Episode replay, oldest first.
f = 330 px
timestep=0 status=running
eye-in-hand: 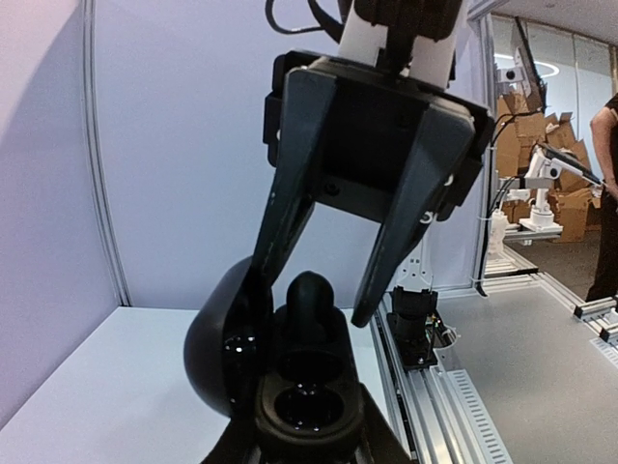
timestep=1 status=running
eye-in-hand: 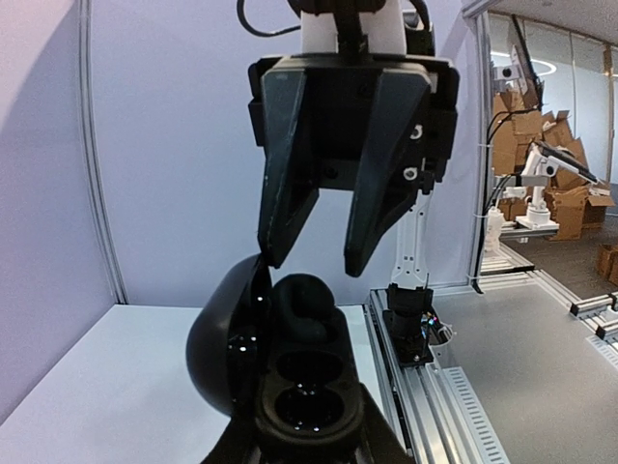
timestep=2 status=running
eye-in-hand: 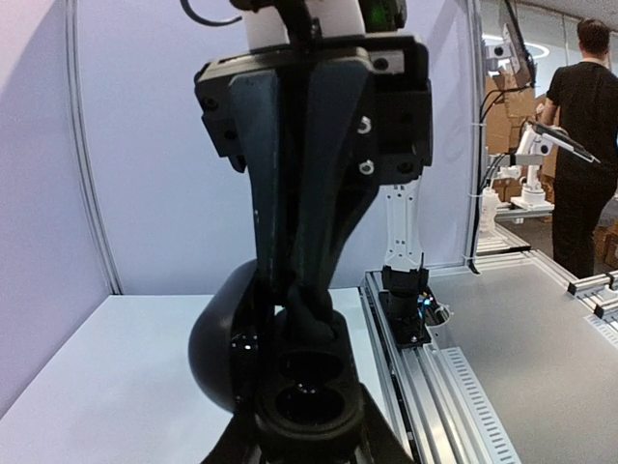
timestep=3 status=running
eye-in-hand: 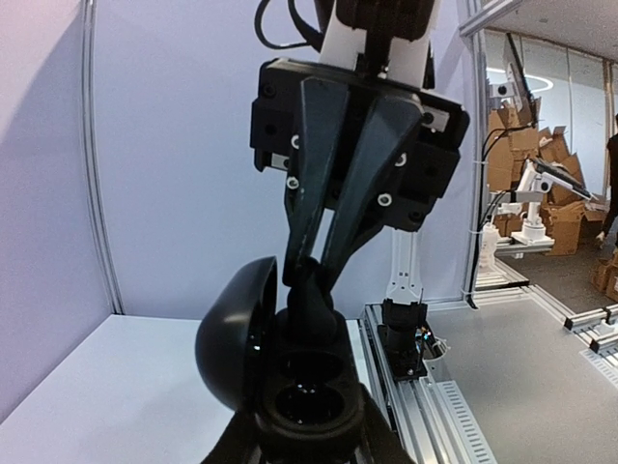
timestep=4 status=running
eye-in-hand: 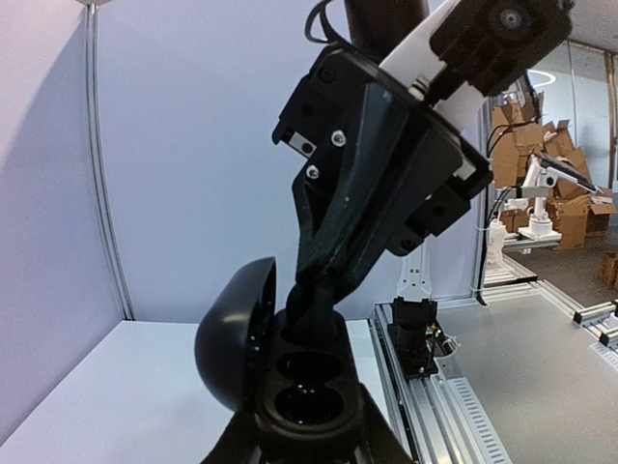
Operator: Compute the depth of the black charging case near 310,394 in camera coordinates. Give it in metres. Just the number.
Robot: 0.070
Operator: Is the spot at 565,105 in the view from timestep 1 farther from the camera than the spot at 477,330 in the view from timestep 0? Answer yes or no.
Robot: Yes.
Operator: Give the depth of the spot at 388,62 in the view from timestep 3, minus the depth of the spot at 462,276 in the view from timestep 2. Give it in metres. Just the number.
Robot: -0.655
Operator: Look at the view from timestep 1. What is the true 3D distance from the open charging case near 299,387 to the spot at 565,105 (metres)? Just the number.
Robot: 4.991
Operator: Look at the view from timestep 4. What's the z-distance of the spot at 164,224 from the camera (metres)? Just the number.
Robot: 0.820
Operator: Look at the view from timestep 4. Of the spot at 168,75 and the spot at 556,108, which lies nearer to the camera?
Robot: spot at 168,75
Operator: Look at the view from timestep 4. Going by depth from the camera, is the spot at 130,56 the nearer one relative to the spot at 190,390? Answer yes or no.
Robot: No.
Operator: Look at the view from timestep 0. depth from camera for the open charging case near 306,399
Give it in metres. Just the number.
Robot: 0.067
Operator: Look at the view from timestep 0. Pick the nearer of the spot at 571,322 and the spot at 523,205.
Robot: spot at 571,322
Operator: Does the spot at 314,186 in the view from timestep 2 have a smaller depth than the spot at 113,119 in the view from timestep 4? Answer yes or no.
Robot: Yes.
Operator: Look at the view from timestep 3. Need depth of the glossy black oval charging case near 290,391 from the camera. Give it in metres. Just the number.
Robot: 0.069
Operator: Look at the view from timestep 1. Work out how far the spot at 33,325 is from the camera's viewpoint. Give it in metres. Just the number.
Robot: 0.521
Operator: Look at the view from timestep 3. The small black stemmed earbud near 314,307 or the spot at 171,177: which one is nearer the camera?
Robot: small black stemmed earbud near 314,307
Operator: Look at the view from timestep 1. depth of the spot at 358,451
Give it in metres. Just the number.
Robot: 0.062
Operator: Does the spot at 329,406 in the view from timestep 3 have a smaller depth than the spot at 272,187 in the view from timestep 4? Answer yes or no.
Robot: Yes.
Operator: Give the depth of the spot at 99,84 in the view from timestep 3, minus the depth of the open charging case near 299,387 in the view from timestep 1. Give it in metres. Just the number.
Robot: 0.651
